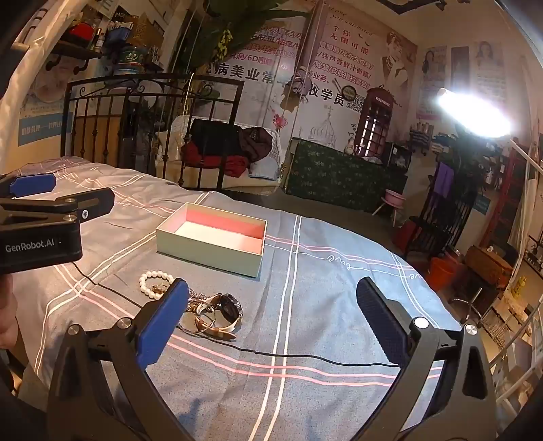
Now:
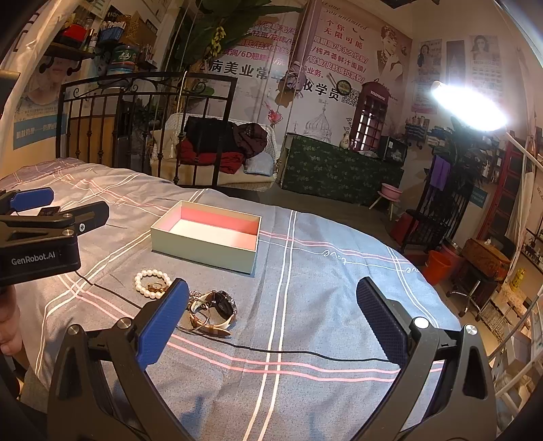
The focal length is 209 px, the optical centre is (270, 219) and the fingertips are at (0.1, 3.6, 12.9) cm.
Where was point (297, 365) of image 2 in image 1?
[302, 369]
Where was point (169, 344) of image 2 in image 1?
[173, 346]
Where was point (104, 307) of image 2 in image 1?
[108, 308]
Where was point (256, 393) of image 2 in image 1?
[262, 397]
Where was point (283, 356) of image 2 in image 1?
[288, 359]
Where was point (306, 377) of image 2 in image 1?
[311, 381]
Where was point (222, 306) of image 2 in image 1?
[227, 309]
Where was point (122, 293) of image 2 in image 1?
[126, 294]
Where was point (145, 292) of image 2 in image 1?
[150, 294]
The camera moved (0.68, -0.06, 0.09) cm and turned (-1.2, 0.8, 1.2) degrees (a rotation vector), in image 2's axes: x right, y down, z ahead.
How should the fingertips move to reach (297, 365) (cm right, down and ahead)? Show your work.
Match in image 1: (302, 369)
Lens distortion: too large to triangulate
Depth by eye ≈ 19.7 cm
Right of the camera ≈ 3.1 cm
Down from the camera ≈ 17.0 cm
Offset = (right, down, depth) - fingertips = (3.1, 17.0, 19.7) - (0.1, 3.6, 12.9) = (3.0, 13.4, 6.8) cm
If I closed now, would that point be between the fingertips? no
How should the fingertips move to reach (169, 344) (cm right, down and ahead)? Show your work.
Match in image 1: (173, 346)
Lens distortion: too large to triangulate
Depth by eye ≈ 19.2 cm
Right of the camera ≈ -11.9 cm
Down from the camera ≈ 14.8 cm
Offset = (right, down, depth) - fingertips = (-11.9, 14.8, 19.2) - (0.1, 3.6, 12.9) = (-12.0, 11.2, 6.3) cm
If I closed now, would that point be between the fingertips? no
